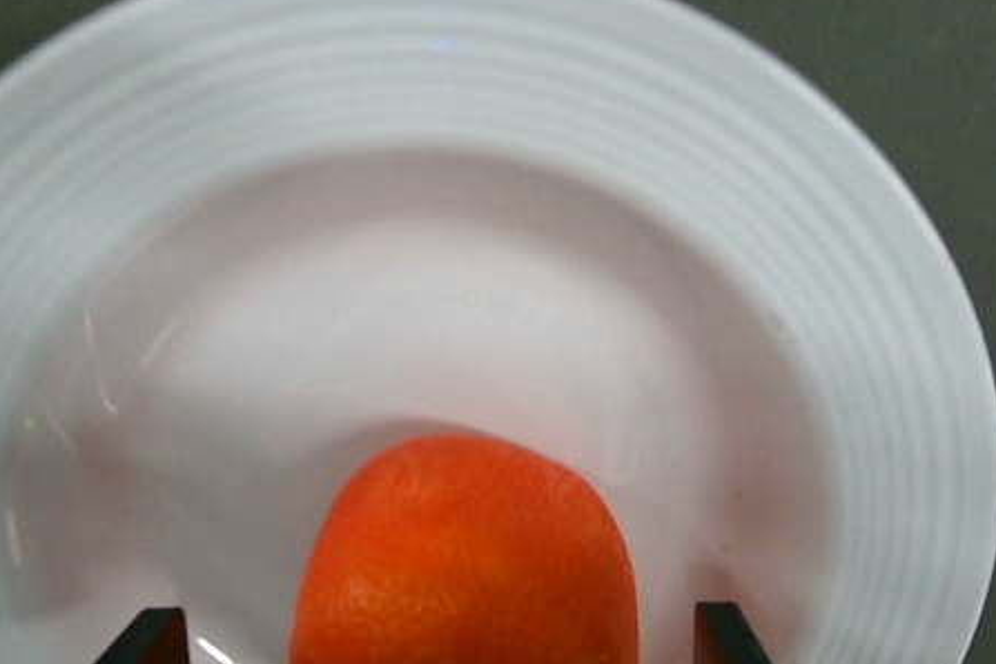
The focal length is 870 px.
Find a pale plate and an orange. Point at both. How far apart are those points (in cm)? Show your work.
Pale plate: pixel (404, 59), depth ≈ 14.2 cm
Orange: pixel (464, 618), depth ≈ 13.9 cm
Offset in the image plane ≈ 9.1 cm
Depth offset = 14.2 − 13.9 = 0.3 cm
Straight-line distance = √(offset in the image plane² + depth offset²) = √(9.1² + 0.3²) = 9.1 cm
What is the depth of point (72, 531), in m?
0.176
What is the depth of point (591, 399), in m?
0.176
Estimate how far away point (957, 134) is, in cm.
16.9
